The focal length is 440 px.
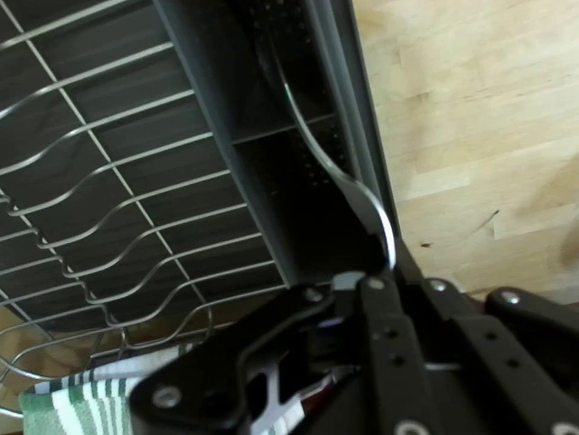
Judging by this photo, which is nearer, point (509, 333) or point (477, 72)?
point (509, 333)

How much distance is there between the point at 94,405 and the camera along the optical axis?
357mm

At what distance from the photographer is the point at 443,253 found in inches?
16.98

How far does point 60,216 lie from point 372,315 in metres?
0.311

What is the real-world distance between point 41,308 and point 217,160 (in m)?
0.235

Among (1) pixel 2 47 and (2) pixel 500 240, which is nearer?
(1) pixel 2 47

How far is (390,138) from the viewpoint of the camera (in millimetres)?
355

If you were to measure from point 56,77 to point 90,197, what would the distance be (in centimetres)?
9.0

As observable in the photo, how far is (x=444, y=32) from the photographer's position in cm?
30.5

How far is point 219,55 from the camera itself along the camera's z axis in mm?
195

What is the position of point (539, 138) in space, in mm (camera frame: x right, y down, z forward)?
(202, -64, 353)

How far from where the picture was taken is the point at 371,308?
111mm

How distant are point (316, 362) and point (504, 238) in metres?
0.357

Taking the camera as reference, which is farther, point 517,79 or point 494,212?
point 494,212

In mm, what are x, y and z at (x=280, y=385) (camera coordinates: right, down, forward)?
(-2, 43, 114)

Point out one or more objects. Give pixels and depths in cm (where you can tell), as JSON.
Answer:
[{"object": "dark cutlery holder", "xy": [219, 139], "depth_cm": 18.3}, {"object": "silvery fork", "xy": [325, 159]}]

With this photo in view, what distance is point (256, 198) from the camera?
211 millimetres

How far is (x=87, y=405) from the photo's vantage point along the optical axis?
35.7 centimetres
